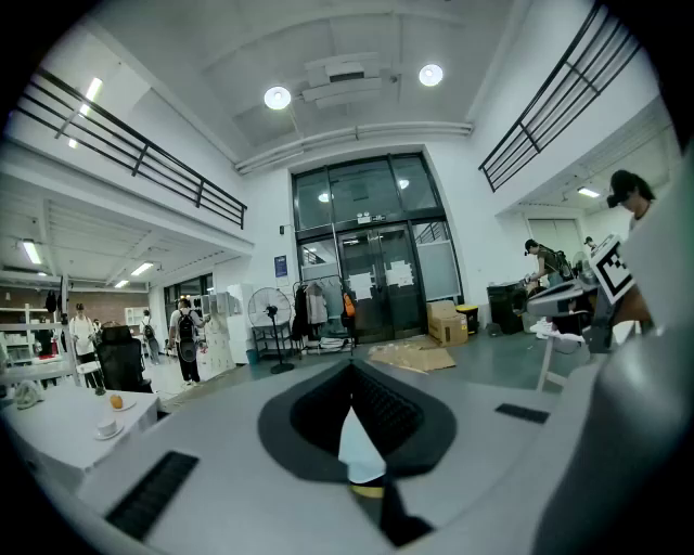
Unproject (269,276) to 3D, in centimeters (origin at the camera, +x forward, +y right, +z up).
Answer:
(334.8, -169.2, 6.6)

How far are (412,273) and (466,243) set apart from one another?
1.312 metres

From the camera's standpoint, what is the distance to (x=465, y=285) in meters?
2.939

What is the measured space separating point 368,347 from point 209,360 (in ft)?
12.094

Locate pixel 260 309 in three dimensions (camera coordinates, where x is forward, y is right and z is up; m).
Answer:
(2.640, -1.514, -0.517)

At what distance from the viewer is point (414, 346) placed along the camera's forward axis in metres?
2.651

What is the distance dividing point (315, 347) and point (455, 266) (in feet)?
11.354

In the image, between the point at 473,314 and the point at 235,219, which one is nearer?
the point at 473,314

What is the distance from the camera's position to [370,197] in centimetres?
360.8

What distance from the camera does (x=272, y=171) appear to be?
141.52 inches

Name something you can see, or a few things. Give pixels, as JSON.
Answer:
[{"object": "towel", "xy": [357, 447]}]

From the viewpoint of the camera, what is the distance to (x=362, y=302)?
133.43 inches

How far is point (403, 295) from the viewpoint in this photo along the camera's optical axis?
10.754ft

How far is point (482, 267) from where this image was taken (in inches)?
110.02

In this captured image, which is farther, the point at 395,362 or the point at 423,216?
the point at 423,216

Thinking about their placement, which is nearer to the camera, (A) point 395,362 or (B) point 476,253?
(A) point 395,362

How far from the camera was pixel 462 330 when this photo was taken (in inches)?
90.29

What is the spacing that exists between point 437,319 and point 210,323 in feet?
15.264
